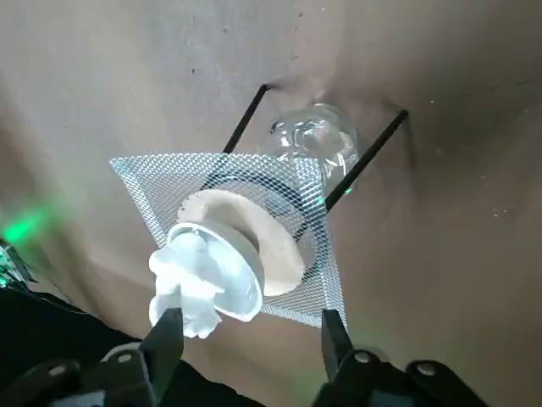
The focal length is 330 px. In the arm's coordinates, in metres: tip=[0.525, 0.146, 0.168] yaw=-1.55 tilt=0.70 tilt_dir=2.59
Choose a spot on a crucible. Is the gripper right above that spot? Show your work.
Crucible: at (240, 270)
Where the gripper would land: (265, 300)
Error right in the image ~ -0.014 m
Error up in the image ~ 0.014 m
Image right, in the arm's axes = (cos(yaw), sin(yaw)) = (cos(-1.55), sin(-1.55)) = (0.021, -1.000)
Image up, in the arm's axes = (-sin(yaw), cos(yaw)) = (1.000, 0.021)
Move = error right * image right + error up * image up = -0.014 * (0.021, -1.000) + 0.014 * (1.000, 0.021) = (0.014, 0.014) m
Target = tip + move = (0.525, 0.146) + (0.014, 0.014) = (0.539, 0.160) m
Length of the move = sqrt(0.014**2 + 0.014**2) = 0.01980 m
Lined up (within 0.02 m)? 0.01980 < 0.02, so yes
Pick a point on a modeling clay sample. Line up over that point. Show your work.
Modeling clay sample: at (188, 289)
Where the gripper would land: (265, 300)
Error right in the image ~ -0.032 m
Error up in the image ~ 0.013 m
Image right, in the arm's axes = (cos(yaw), sin(yaw)) = (cos(-1.55), sin(-1.55)) = (0.021, -1.000)
Image up, in the arm's axes = (-sin(yaw), cos(yaw)) = (1.000, 0.021)
Move = error right * image right + error up * image up = -0.032 * (0.021, -1.000) + 0.013 * (1.000, 0.021) = (0.012, 0.032) m
Target = tip + move = (0.525, 0.146) + (0.012, 0.032) = (0.537, 0.178) m
Length of the move = sqrt(0.012**2 + 0.032**2) = 0.034 m
Lined up already (within 0.02 m)? 0.034 >= 0.02, so no
